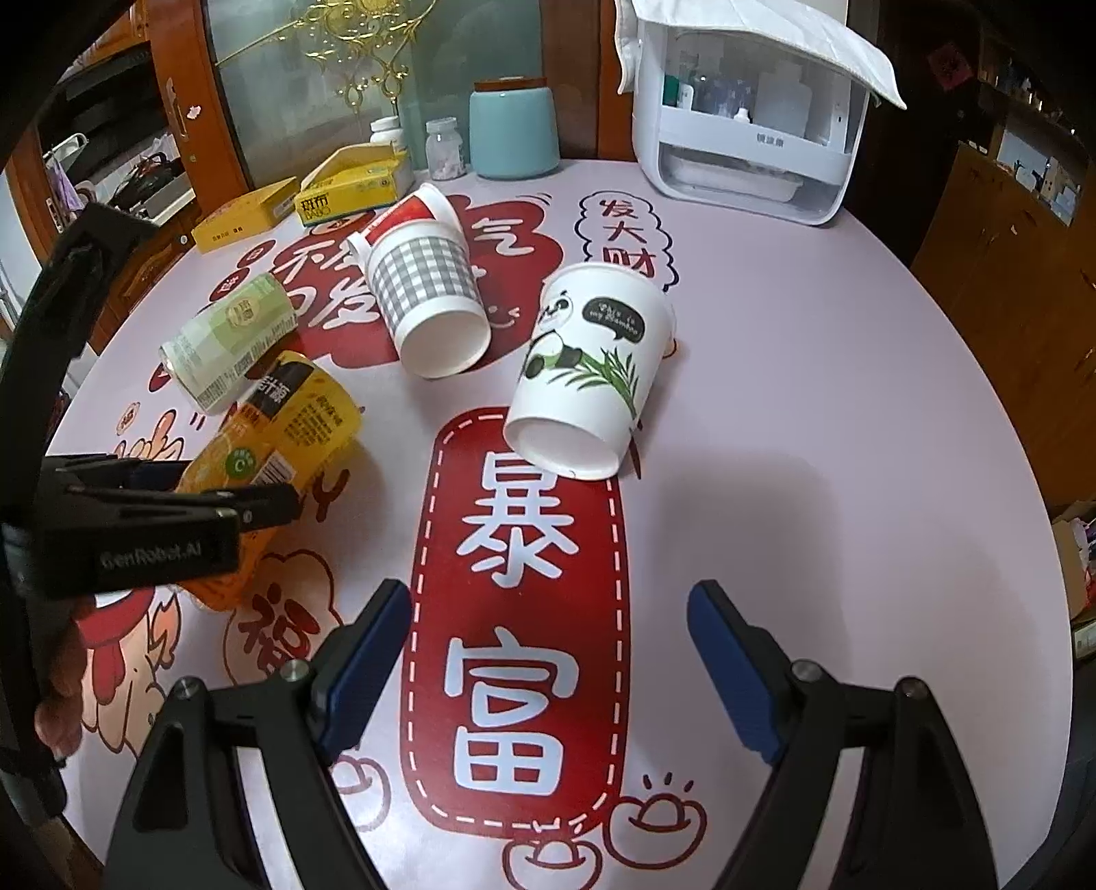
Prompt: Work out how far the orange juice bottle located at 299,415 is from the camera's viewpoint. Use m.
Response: 0.167 m.

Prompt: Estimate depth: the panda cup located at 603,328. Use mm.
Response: 170 mm.

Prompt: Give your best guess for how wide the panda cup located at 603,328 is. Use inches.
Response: 2.2 in.

